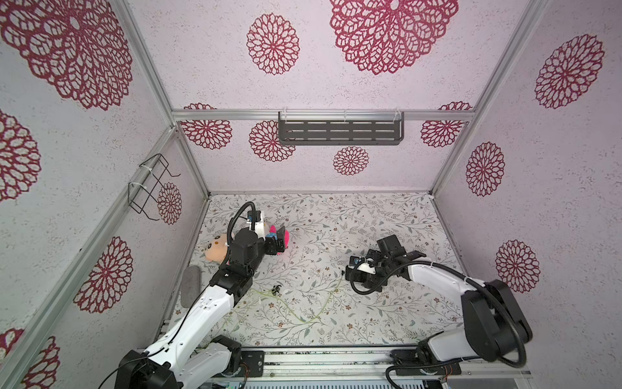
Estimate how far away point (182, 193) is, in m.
1.055
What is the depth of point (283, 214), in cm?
115.0
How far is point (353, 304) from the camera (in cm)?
87.9
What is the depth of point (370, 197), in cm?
122.6
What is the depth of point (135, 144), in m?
0.773
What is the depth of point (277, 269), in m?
0.968
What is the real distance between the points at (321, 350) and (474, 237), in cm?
76.5
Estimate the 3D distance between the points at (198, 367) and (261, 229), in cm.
34.9
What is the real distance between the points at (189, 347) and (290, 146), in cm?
85.1
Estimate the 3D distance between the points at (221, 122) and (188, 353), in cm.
84.4
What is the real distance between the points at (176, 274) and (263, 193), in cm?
53.2
